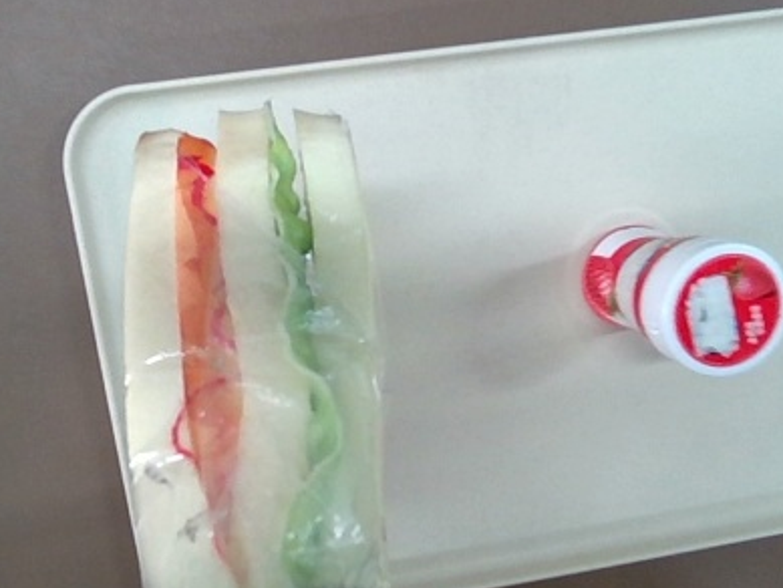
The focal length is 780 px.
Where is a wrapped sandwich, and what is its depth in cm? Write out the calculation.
Position in the image: (258, 421)
Edges: (127, 437), (381, 428)
Span in pixels = sqrt((381 - 127)^2 + (437 - 428)^2) = 254 px
True span: about 4.3 cm
Distance from the camera = focal length * true span / span in pixels = 780 * 4.3 / 254 = 13.2 cm
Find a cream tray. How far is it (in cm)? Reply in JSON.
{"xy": [524, 137], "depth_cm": 36.3}
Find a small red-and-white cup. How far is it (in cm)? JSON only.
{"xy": [687, 299], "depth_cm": 30.0}
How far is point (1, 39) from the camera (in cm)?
33.3
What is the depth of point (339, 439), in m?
0.126
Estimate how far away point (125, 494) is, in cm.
37.4
